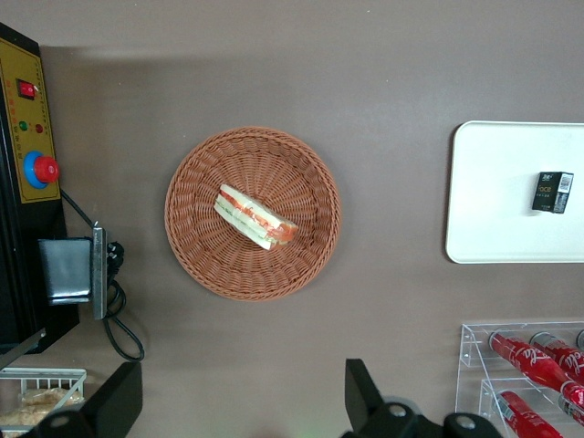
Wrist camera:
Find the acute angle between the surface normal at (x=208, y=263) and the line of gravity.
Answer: 50°
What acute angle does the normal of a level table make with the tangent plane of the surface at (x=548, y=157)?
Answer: 90°
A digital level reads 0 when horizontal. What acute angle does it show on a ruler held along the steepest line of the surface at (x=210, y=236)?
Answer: 8°
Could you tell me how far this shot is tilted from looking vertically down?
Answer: 9°
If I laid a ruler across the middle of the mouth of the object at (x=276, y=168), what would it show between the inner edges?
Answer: 0.273 m
